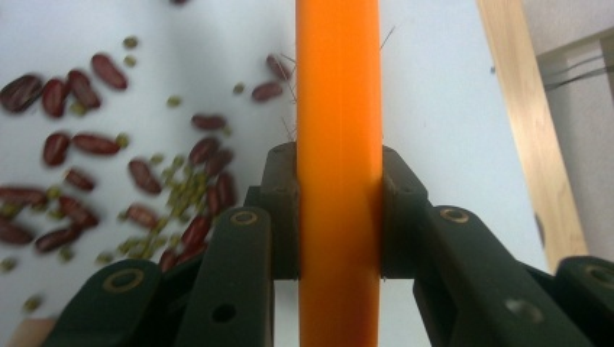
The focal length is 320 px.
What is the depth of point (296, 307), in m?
0.162
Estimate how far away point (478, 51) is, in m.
0.239
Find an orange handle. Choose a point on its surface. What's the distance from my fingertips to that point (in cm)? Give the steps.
Where the fingertips would meet: pixel (331, 191), depth ≈ 11.2 cm
Orange handle: pixel (338, 25), depth ≈ 6.6 cm
Forward = object depth − fingertip depth = 6.6 − 11.2 = -4.6 cm
Right of the fingertips ≈ -0.2 cm
Down from the fingertips ≈ -3.8 cm
Straight-line distance = √(forward² + right² + down²) = √((-4.6)² + (-0.2)² + (-3.8)²) = 6.0 cm
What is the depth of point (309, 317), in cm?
7.2
